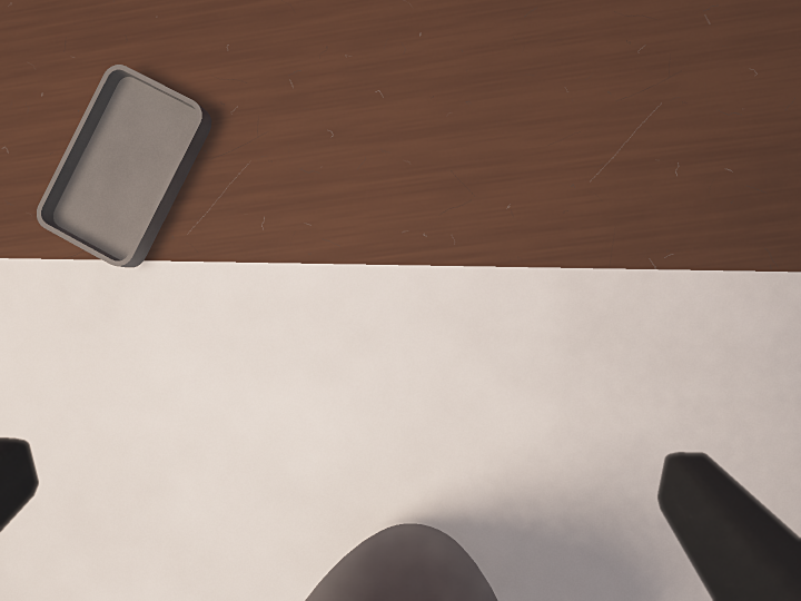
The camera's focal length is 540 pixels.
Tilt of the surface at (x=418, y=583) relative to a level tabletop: 87 degrees
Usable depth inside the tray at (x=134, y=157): 0.8 centimeters
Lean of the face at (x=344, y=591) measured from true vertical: 2 degrees
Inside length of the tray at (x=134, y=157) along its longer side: 8.7 centimeters
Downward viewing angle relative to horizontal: 84 degrees
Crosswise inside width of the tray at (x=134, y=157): 5.2 centimeters
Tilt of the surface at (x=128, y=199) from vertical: 90 degrees
